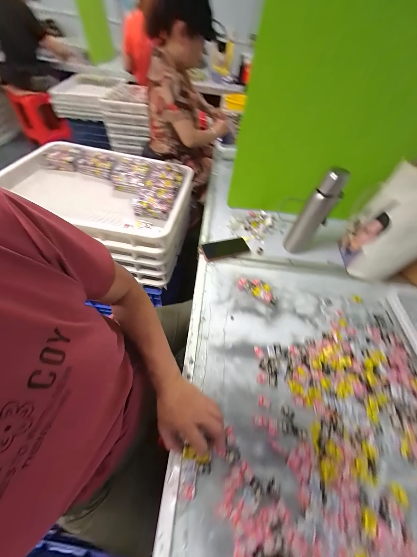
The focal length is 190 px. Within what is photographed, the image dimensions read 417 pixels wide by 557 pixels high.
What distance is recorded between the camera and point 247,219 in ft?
2.542

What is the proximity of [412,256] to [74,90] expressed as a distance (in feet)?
7.908

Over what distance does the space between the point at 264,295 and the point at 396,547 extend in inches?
18.95

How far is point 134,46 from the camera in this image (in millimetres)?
1501

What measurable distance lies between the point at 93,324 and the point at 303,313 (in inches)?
20.95

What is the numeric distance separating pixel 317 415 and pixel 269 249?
1.629ft

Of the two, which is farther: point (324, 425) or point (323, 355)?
point (323, 355)

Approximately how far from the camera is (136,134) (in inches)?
50.29

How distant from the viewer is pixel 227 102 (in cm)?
135.1

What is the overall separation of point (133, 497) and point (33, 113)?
2.958 m

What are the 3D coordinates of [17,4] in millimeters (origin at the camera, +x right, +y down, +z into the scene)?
(-1469, -2098, 1487)

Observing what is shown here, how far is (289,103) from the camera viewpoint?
0.258 meters

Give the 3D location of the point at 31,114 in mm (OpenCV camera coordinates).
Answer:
(-1714, -1580, 1874)

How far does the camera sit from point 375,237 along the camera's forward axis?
1.870ft

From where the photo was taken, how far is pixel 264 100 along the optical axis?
24.5cm

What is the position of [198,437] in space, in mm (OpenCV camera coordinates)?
(-17, 271, 331)

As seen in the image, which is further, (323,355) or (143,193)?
(143,193)

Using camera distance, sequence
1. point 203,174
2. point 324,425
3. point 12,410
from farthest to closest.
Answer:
point 203,174 > point 324,425 > point 12,410

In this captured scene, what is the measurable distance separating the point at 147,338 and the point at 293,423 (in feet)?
1.138

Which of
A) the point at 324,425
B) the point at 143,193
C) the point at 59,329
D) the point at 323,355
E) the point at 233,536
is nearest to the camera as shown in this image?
the point at 59,329

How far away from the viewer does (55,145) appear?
2.606ft

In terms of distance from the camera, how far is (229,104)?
4.436 ft
